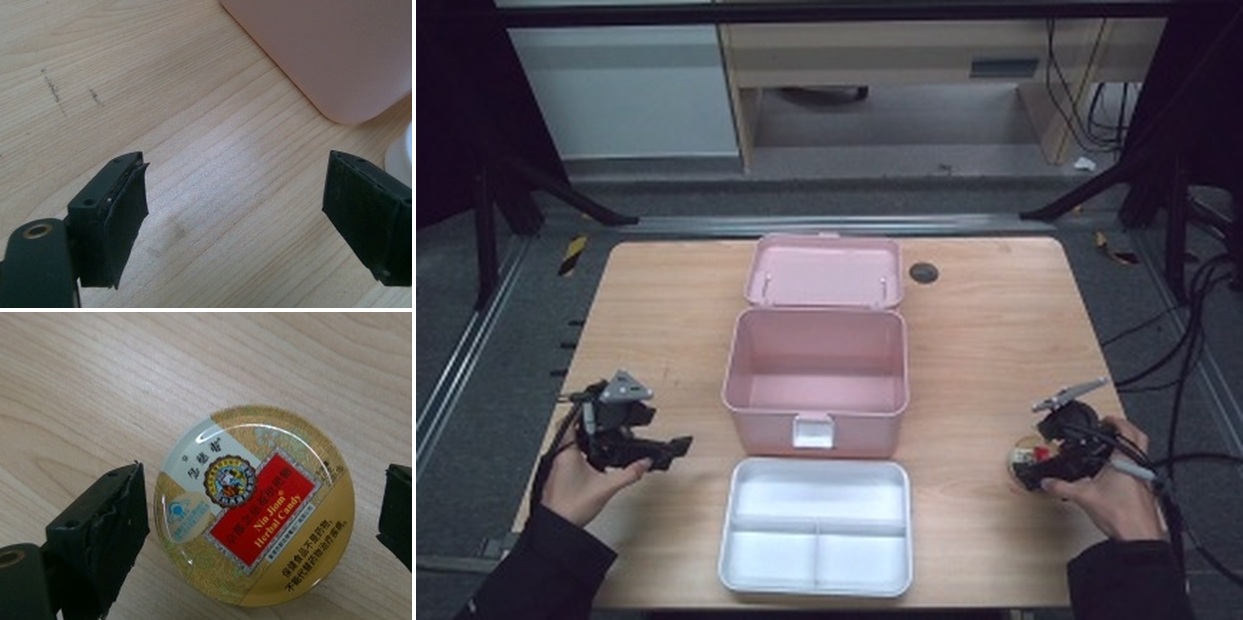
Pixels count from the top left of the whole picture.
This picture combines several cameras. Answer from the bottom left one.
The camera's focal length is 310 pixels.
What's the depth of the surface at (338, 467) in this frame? Somewhere near 103 mm.
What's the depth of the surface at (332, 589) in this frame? Somewhere near 127 mm.
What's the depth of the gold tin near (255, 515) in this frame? Somewhere near 104 mm.
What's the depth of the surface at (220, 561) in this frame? Somewhere near 104 mm.
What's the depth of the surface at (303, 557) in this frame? Somewhere near 102 mm.
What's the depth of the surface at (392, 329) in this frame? Somewhere near 135 mm.
